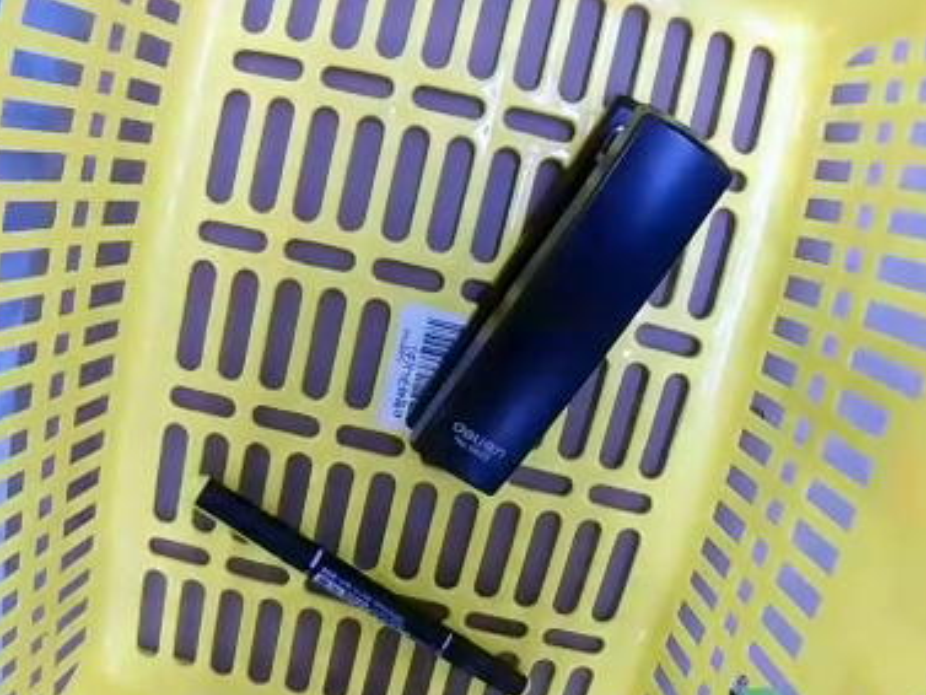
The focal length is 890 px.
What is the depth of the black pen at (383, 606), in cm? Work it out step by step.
True size ≈ 12.7 cm
Opposite edges: (199, 493), (520, 691)
Apparent size = √((520 - 199)² + (691 - 493)²) = 377 px
Depth = focal length × true size / apparent size = 890 × 12.7 / 377 = 30.0 cm
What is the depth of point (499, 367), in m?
0.227
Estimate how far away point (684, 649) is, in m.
0.271
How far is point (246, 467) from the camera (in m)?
0.284
